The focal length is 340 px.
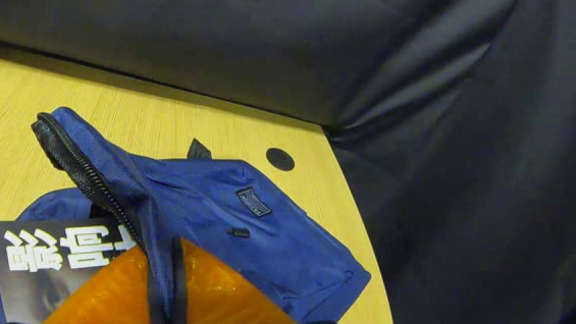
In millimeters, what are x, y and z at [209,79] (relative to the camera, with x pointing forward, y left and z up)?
(510, 127, 153)

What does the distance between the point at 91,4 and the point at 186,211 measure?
346mm

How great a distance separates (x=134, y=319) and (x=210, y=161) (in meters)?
0.37

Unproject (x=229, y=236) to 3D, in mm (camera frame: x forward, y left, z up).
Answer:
(365, 61, -99)

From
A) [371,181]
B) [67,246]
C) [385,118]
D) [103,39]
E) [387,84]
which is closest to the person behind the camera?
[67,246]

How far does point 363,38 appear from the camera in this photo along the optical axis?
1.666ft

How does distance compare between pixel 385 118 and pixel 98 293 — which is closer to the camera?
pixel 98 293

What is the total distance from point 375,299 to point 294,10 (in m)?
0.50

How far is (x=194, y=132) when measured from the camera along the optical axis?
49.9 centimetres

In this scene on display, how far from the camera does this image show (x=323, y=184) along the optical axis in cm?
58.1

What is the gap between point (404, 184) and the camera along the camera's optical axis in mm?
841

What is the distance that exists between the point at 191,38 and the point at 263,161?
25.2 centimetres

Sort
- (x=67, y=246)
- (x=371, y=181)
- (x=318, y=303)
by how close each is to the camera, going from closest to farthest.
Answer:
1. (x=67, y=246)
2. (x=318, y=303)
3. (x=371, y=181)

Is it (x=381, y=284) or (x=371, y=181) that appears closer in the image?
(x=381, y=284)

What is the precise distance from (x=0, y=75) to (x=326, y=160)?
2.006 feet

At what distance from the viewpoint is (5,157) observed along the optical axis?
27.4cm

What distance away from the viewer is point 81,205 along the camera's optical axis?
0.27 m

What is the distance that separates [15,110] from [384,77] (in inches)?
24.80

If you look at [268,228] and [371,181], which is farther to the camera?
[371,181]

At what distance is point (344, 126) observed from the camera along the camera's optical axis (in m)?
0.70

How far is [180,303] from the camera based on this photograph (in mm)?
101

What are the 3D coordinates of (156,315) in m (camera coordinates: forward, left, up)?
(0.092, 0.037, -0.060)

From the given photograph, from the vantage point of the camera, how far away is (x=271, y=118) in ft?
2.13
